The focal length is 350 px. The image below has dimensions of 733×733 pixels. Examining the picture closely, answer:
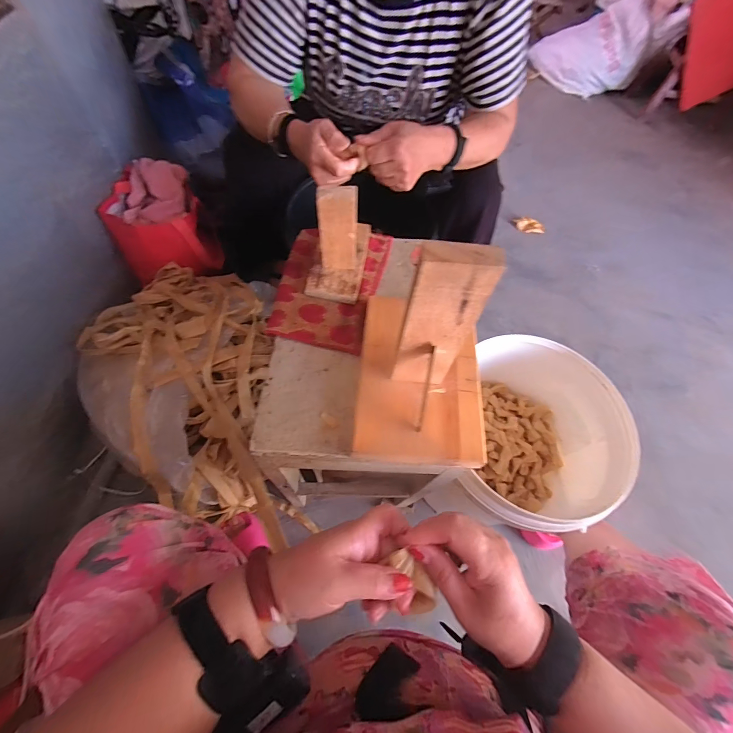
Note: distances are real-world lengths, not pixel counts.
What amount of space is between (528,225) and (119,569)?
1342 millimetres

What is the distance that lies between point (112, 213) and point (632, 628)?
1083 millimetres

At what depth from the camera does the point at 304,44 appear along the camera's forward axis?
570mm

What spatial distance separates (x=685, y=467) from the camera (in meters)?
0.854

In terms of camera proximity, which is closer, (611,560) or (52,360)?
(611,560)

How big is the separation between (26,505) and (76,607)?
57.2cm

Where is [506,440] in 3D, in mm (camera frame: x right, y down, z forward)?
(257, 134, 653)

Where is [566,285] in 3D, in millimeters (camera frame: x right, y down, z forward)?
(637, -262, 1122)

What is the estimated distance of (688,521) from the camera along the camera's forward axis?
0.818m

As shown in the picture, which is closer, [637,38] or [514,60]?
[514,60]

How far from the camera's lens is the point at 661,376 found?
3.132 ft

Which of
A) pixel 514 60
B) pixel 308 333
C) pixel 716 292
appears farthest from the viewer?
pixel 716 292

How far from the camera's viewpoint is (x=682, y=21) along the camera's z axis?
1.345 meters

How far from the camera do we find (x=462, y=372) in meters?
0.420

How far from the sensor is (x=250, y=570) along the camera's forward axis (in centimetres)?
27.7

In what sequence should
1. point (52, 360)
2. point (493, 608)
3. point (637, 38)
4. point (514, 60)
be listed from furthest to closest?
point (637, 38) → point (52, 360) → point (514, 60) → point (493, 608)

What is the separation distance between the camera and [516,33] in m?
0.537

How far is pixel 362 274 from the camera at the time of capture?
0.507 meters

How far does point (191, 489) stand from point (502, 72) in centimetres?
85.3

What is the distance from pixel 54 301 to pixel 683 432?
4.641 ft

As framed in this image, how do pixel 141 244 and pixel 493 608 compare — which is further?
pixel 141 244

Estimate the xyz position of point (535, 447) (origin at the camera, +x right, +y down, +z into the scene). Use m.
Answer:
(0.329, 0.157, 0.694)
